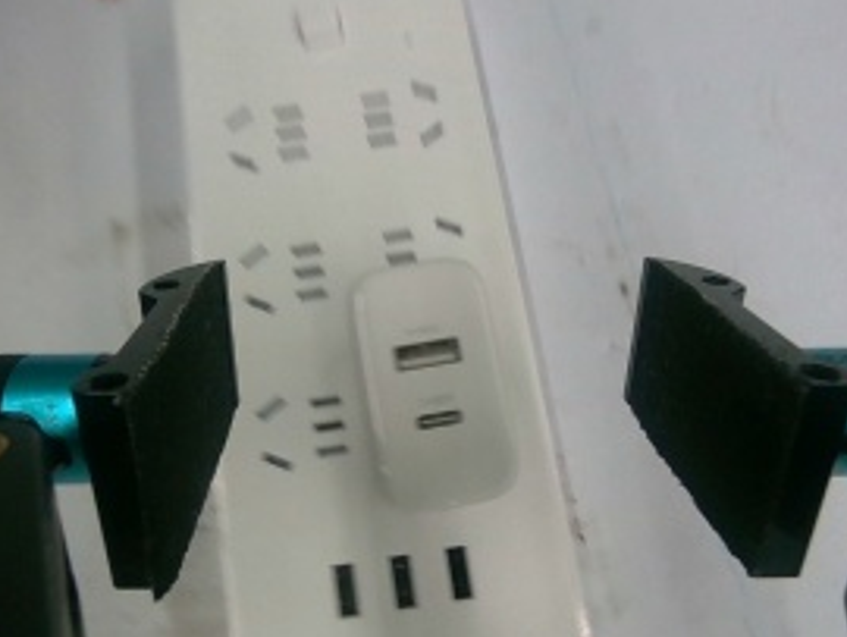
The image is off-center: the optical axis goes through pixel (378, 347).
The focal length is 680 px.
The camera defines the axes x right, y up, z backward. What's the position of the power strip relative to it in cm?
=> (0.7, -6.1, -16.6)
Where would the white plug adapter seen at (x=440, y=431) be in the camera's coordinate system (x right, y up, z backward)? Give x, y, z in cm.
=> (1.6, -2.1, -17.5)
